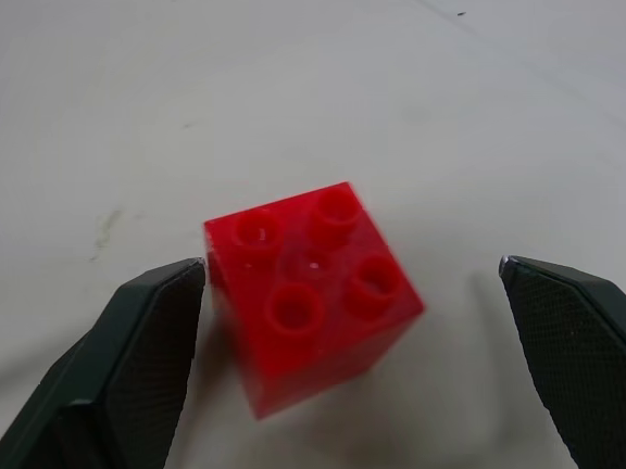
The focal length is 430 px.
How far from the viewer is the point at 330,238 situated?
8.5 cm

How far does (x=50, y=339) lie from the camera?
0.095m

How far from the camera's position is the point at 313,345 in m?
0.074

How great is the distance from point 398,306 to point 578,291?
0.102 feet

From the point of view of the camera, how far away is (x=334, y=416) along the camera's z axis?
0.304ft

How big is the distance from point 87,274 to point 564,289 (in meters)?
0.104

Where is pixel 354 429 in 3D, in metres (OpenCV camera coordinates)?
(0.009, 0.041, 0.092)

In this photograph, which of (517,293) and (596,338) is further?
(517,293)

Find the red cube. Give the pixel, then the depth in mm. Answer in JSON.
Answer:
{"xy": [314, 292], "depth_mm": 77}

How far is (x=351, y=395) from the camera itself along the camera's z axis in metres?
0.095

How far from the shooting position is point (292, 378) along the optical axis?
0.248 feet

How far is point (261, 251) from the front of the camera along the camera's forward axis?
82 millimetres

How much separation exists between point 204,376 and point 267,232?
0.117ft

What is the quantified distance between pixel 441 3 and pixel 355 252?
0.172 metres

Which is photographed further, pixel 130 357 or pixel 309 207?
pixel 309 207

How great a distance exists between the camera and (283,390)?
80 millimetres

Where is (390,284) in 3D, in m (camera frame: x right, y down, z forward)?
(0.015, 0.010, 0.082)
